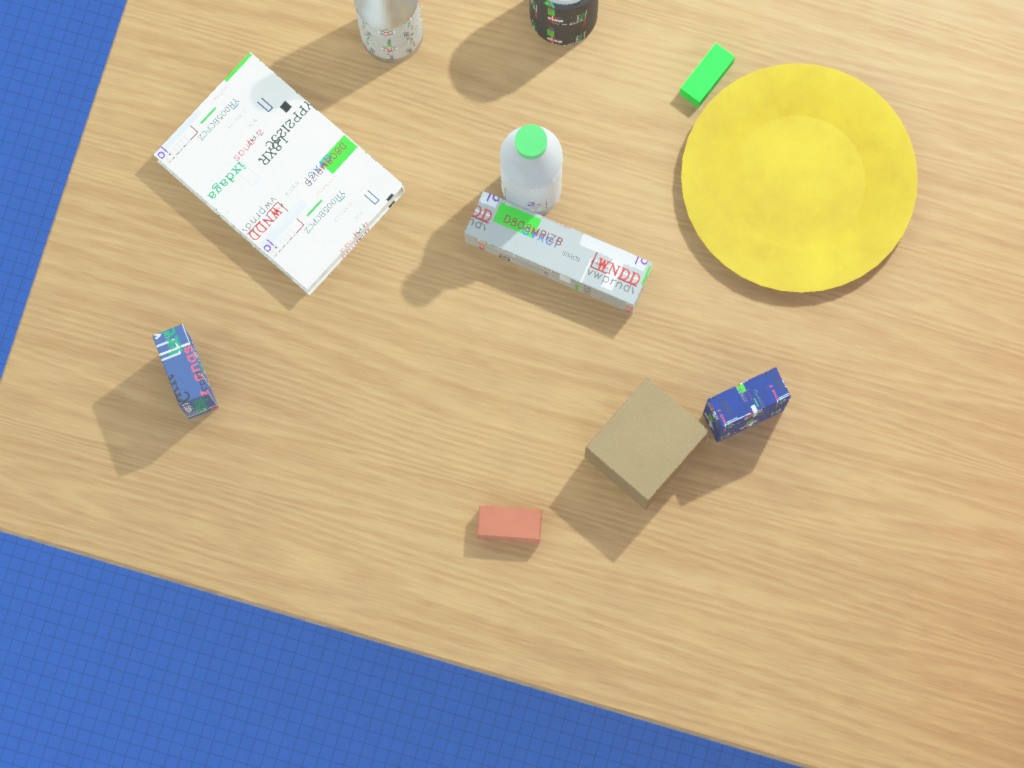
- If you stretched a string from the box @ (646,443) straight to the plate @ (799,177), how long would it be?
[A] 0.2 metres [B] 0.3 metres [C] 0.1 metres
- B
- Would the plate @ (799,177) be more than 3.8 metres from the camera in this shot?
[A] No [B] Yes
- A
- Estimate depth: the box @ (646,443).
[A] 2.6 metres [B] 1.6 metres
- A
- Determine the distance from point (779,691) to point (217,196).
[A] 2.5 metres [B] 1.3 metres [C] 0.7 metres [D] 0.4 metres
- C
- At what distance from the camera does point (657,635) appear?
[A] 8.0 metres [B] 1.5 metres [C] 4.6 metres [D] 2.6 metres
- D
- What depth does the camera see point (776,66) at?
[A] 5.6 metres [B] 2.7 metres
- B
